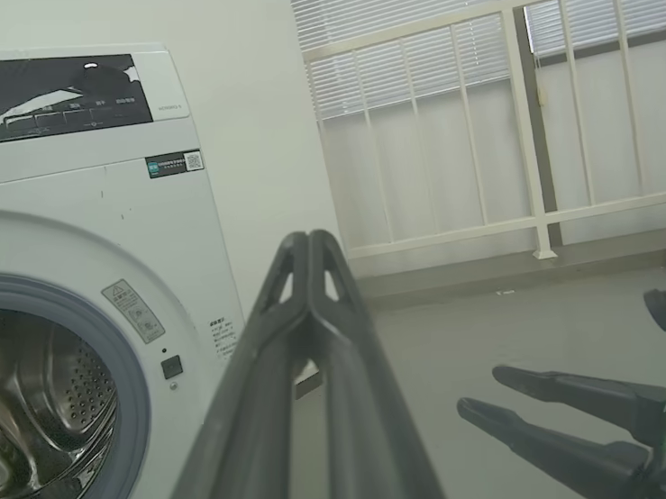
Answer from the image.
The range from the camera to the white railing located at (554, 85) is 1.7 metres.
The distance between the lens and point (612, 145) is 1.7 metres.
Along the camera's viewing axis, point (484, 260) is 2.0 metres out.
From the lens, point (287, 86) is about 1.2 metres away.
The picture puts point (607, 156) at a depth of 1.7 metres.
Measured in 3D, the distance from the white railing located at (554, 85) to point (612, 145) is 0.3 metres.
